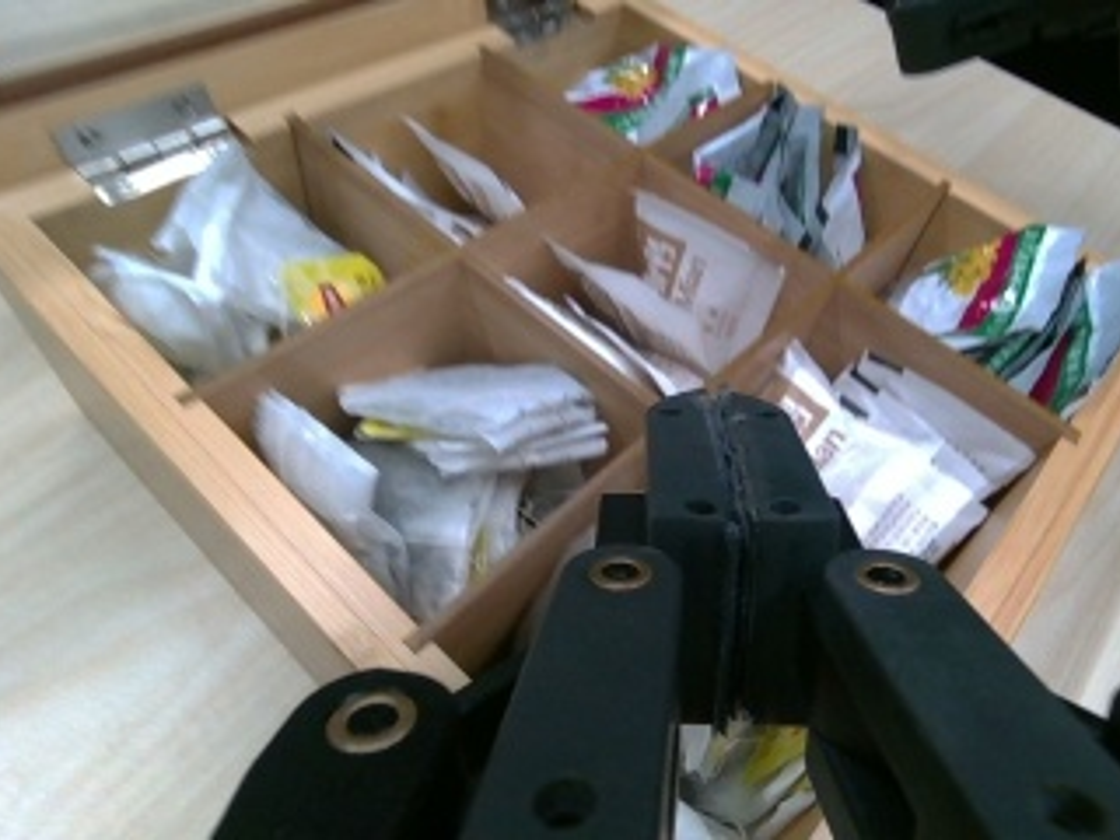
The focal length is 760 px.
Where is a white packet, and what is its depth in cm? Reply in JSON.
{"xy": [320, 467], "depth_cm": 14.8}
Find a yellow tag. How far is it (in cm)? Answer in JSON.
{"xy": [323, 281], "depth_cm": 18.8}
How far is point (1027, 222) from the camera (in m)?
0.234
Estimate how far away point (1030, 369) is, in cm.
20.3
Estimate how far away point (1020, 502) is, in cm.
17.2
